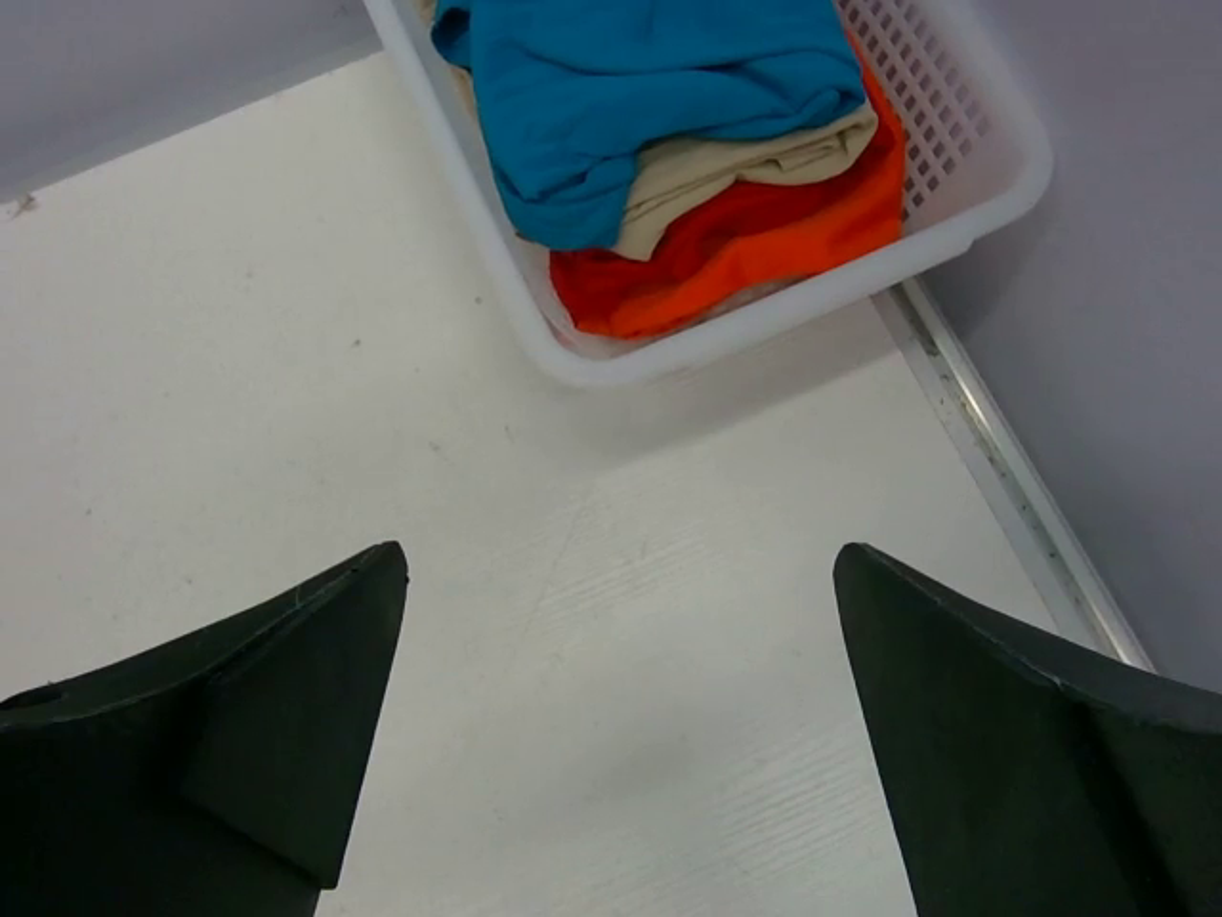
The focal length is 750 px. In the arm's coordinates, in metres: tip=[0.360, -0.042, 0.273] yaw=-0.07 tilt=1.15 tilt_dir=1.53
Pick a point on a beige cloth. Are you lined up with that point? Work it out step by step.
Beige cloth: at (684, 172)
Going straight down, the gripper lands at: (648, 637)
Offset right in the picture ≈ 0.020 m
Offset up in the picture ≈ 0.216 m
Picture right, in the arm's axes = (cos(yaw), sin(yaw)) = (cos(-0.07), sin(-0.07)) = (0.998, -0.070)
Picture up, in the arm's axes = (-sin(yaw), cos(yaw)) = (0.070, 0.998)
Move = offset right × picture right + offset up × picture up = 0.020 × (0.998, -0.070) + 0.216 × (0.070, 0.998) = (0.035, 0.214) m
Target = tip + move = (0.360, -0.042) + (0.035, 0.214) = (0.395, 0.172) m
Length of the move = √(0.035² + 0.214²) = 0.217 m
Lined up (within 0.02 m)? 0.217 ≥ 0.02, so no
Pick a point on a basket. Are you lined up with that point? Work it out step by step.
Basket: at (978, 142)
Going straight down, the gripper lands at: (648, 637)
Offset right in the picture ≈ 0.164 m
Offset up in the picture ≈ 0.231 m
Picture right, in the arm's axes = (cos(yaw), sin(yaw)) = (cos(-0.07), sin(-0.07)) = (0.998, -0.070)
Picture up, in the arm's axes = (-sin(yaw), cos(yaw)) = (0.070, 0.998)
Move = offset right × picture right + offset up × picture up = 0.164 × (0.998, -0.070) + 0.231 × (0.070, 0.998) = (0.180, 0.219) m
Target = tip + move = (0.360, -0.042) + (0.180, 0.219) = (0.540, 0.177) m
Length of the move = √(0.180² + 0.219²) = 0.283 m
Lined up (within 0.02 m)? 0.283 ≥ 0.02, so no
